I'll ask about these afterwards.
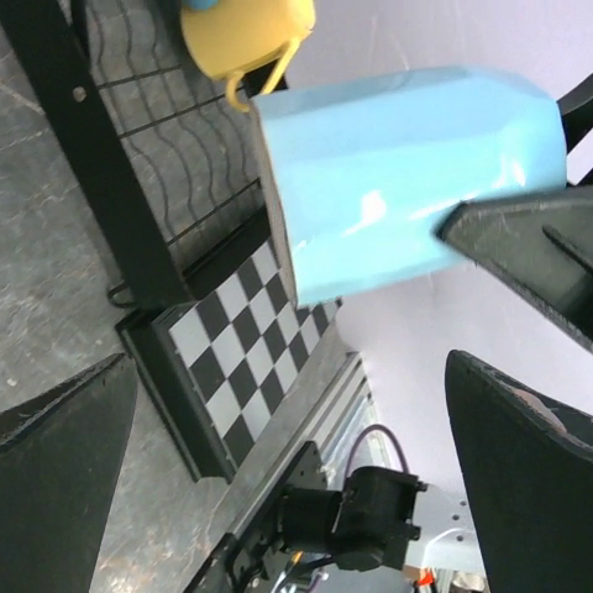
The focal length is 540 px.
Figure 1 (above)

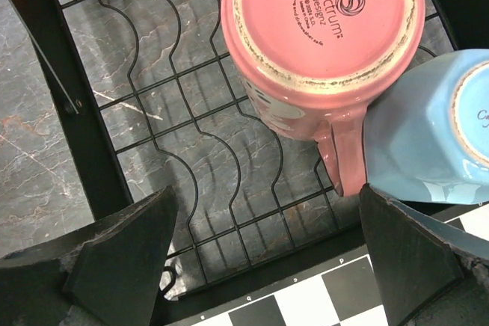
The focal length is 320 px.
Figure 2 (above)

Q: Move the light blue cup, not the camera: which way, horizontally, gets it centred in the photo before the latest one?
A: left
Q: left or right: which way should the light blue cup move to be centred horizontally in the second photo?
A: left
